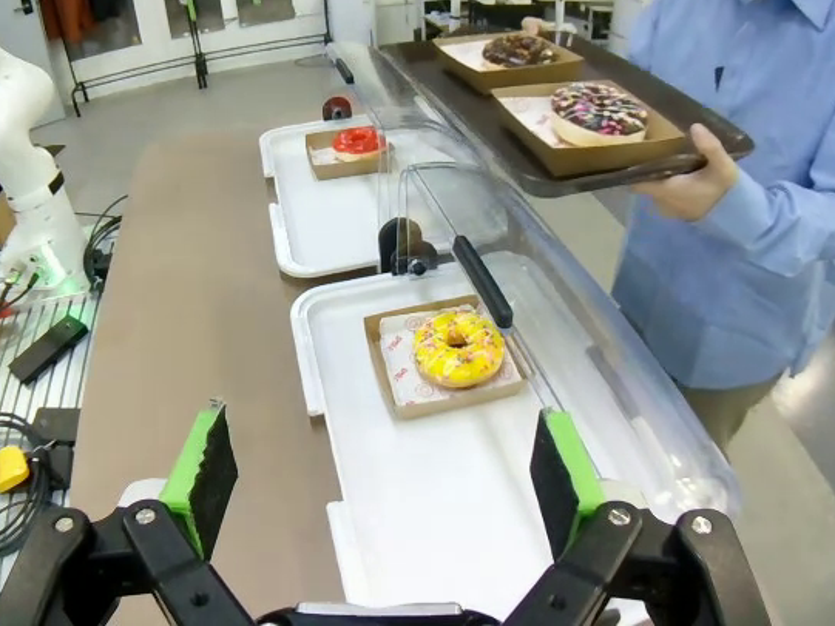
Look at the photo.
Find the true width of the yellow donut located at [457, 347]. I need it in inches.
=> Around 3.6 in across.
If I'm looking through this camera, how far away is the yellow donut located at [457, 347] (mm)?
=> The camera is 563 mm from the yellow donut located at [457, 347].
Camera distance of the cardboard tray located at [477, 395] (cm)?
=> I'd say 52.7 cm.
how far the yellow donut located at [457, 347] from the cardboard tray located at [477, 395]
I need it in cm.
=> The distance is about 5.7 cm.
